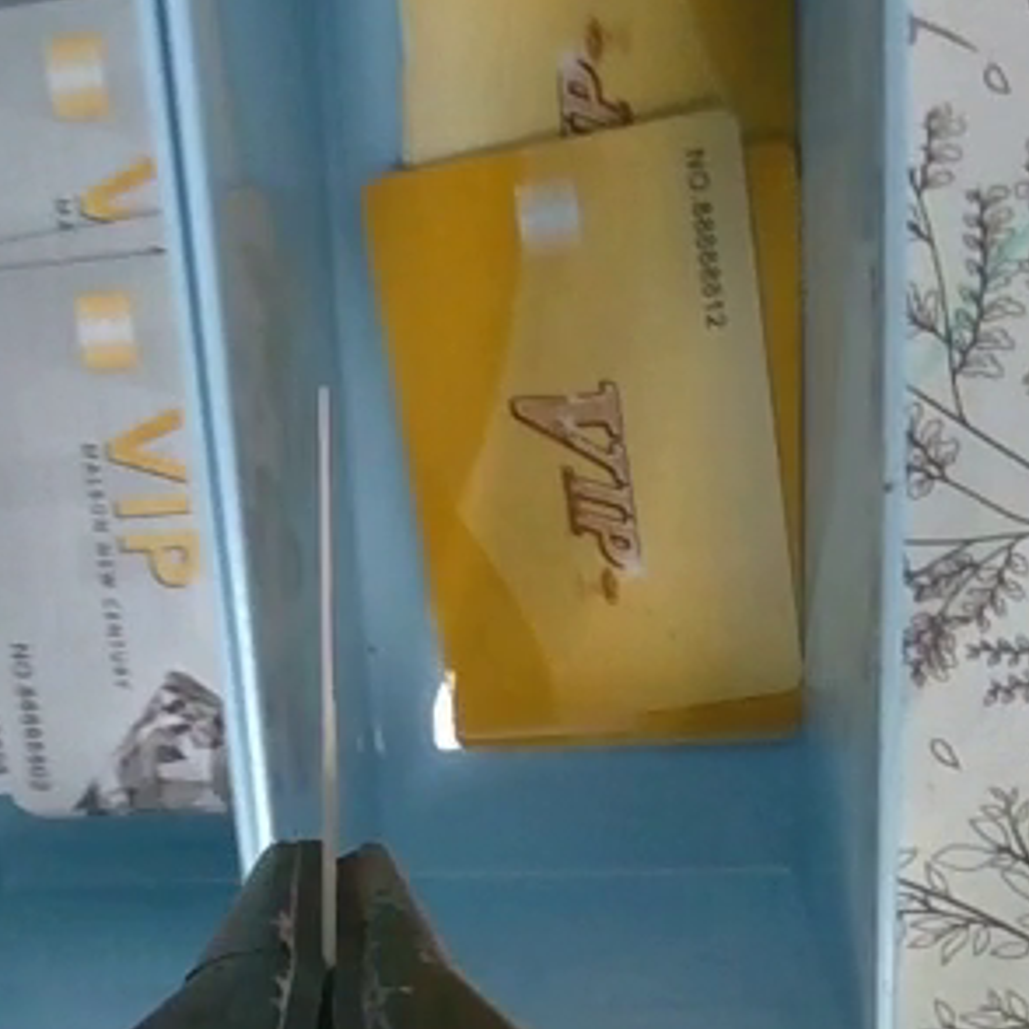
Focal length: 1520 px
In this image, is the yellow-gold card at pixel (568,274) narrower than 9.1 cm? Answer in JSON. -> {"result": true}
How big is the yellow-gold card at pixel (568,274) along its longest side in cm? A rough figure will do. Answer in JSON. -> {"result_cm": 9}
Looking at this photo, what's the depth of the yellow-gold card at pixel (568,274) in cm? A rough figure will do. Answer in JSON. -> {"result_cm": 22}
